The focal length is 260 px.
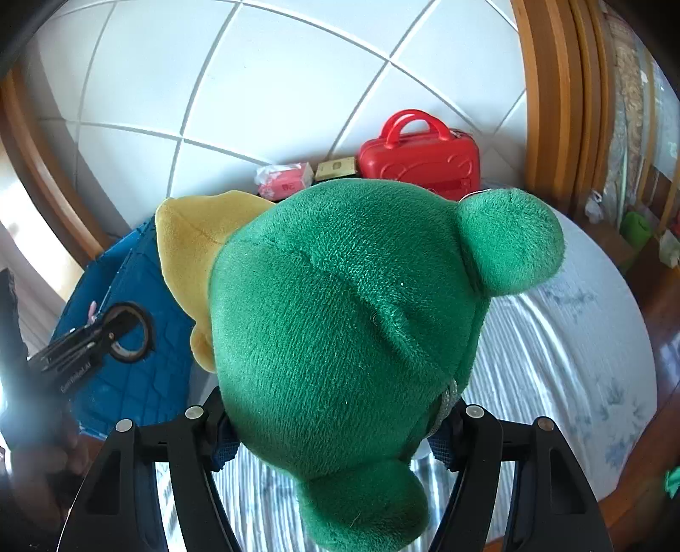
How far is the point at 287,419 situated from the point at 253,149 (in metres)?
0.729

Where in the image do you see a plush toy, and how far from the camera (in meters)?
(340, 322), 0.063 meters

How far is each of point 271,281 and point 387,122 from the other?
2.078 ft

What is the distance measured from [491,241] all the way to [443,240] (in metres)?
0.014

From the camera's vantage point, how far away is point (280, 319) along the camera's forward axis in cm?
6.6

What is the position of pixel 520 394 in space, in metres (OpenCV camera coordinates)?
(0.315, 0.177, 0.336)

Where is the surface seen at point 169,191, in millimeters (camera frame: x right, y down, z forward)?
(-511, -304, 647)

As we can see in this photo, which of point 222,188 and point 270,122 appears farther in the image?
point 222,188

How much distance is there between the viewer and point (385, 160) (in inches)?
20.64

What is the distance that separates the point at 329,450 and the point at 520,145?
1045 millimetres

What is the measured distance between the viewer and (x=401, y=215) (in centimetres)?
6.8

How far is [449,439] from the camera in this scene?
0.068 m

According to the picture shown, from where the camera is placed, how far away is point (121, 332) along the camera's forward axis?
16.8cm

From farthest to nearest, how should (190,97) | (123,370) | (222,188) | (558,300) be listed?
(222,188) → (190,97) → (558,300) → (123,370)

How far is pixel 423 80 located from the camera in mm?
511

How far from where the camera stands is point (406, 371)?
63 millimetres

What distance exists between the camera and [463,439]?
6.8 cm

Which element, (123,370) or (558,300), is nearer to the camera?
(123,370)
